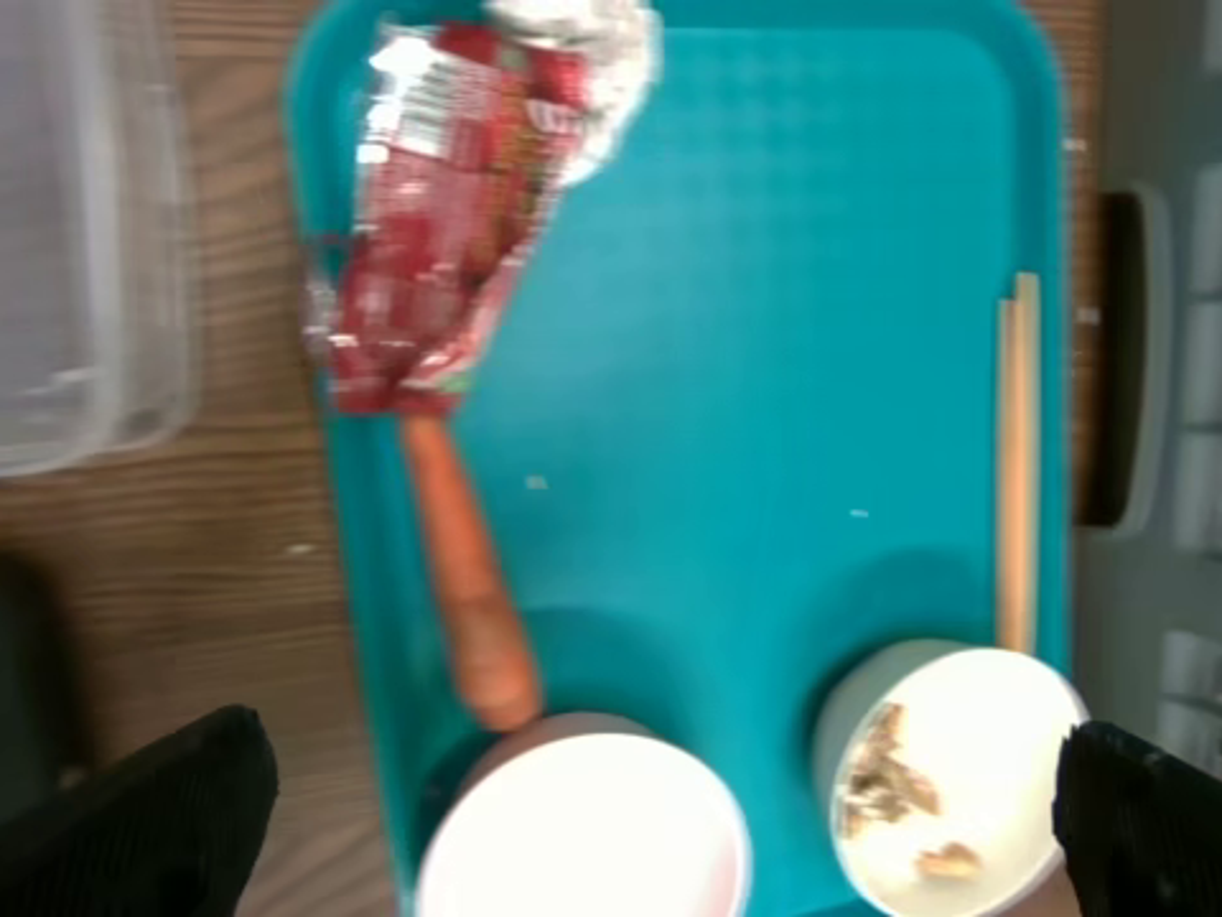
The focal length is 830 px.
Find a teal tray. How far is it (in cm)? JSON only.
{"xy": [724, 424], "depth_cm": 34.0}
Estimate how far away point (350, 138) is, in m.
0.281
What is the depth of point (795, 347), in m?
0.343
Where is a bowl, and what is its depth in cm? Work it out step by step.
Position in the image: (594, 829)
Opposite edges: (449, 815), (742, 815)
Apparent size = 742 - 449 = 293 px
True size ~ 10.6 cm
Distance from the camera = focal length * true size / apparent size = 830 * 10.6 / 293 = 30.0 cm
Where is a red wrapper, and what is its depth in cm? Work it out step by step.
Position in the image: (474, 115)
Opposite edges: (359, 210), (535, 238)
Apparent size = sqrt((535 - 359)**2 + (238 - 210)**2) = 178 px
True size ~ 6.0 cm
Distance from the camera = focal length * true size / apparent size = 830 * 6.0 / 178 = 28.0 cm
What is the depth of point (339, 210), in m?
0.282
